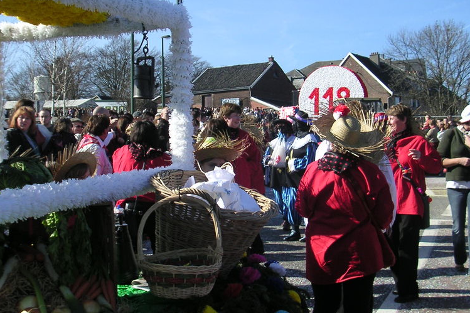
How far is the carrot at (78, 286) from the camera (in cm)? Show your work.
Edge pixels: (81, 274), (81, 297)
Actual span ≈ 11.2 cm
Span in pixels = 297 − 274 = 23 px
Focal length ≈ 500 px
Distance from the camera = focal length × actual span ÷ span in pixels = 500 × 11.2 ÷ 23 = 243.5 cm
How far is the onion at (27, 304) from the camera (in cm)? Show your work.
Edge pixels: (17, 305), (37, 305)
Actual span ≈ 8.9 cm
Span in pixels = 37 − 17 = 20 px
Distance from the camera = focal length × actual span ÷ span in pixels = 500 × 8.9 ÷ 20 = 222.5 cm
